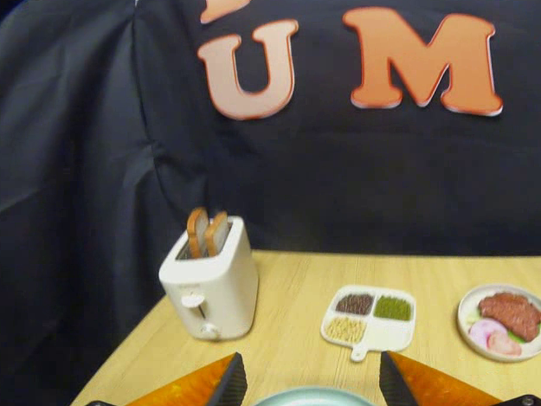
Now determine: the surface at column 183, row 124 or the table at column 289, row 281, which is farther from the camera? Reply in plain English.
My answer is the surface at column 183, row 124.

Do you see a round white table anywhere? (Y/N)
N

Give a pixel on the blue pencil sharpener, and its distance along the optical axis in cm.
I can't answer that: there isn't a blue pencil sharpener in the photo.

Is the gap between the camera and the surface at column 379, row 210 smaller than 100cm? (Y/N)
Y

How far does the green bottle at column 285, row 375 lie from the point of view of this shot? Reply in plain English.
I don't see the green bottle anywhere in the frame.

